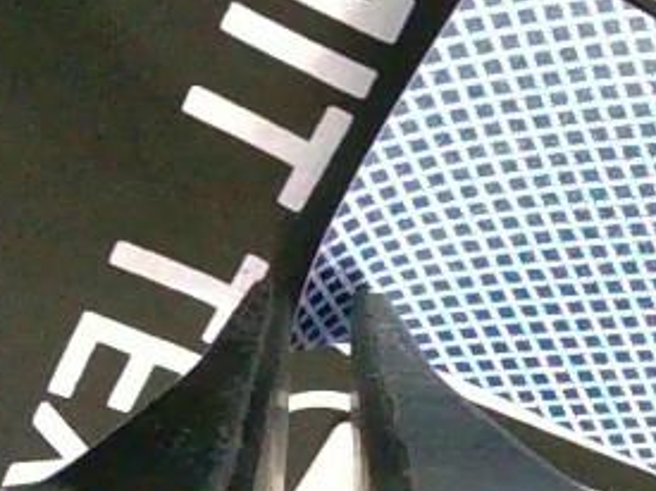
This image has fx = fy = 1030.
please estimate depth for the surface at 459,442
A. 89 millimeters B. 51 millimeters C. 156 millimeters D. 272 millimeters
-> A
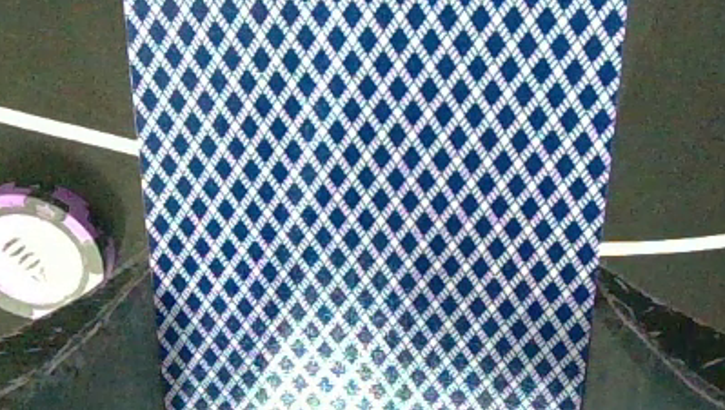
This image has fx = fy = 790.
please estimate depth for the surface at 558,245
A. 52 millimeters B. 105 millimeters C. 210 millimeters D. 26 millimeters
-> B
